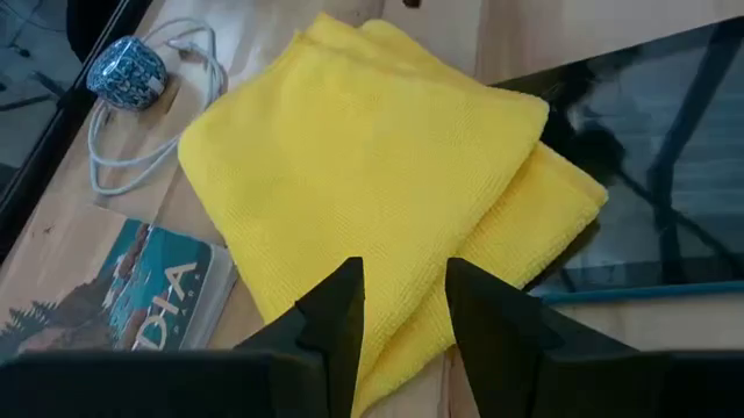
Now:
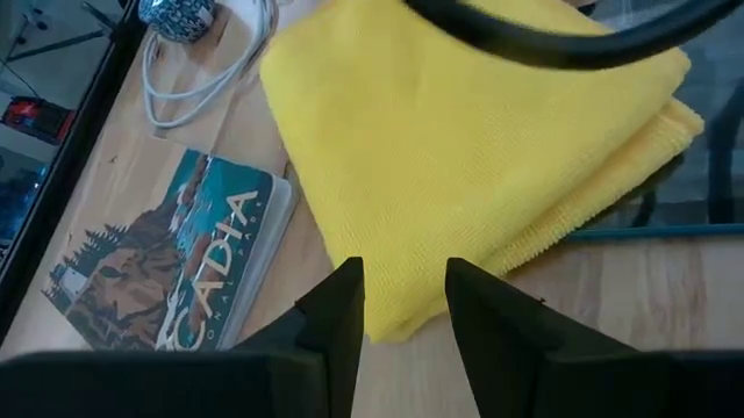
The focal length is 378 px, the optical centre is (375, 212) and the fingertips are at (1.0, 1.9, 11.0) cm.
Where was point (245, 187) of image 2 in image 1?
[184, 259]
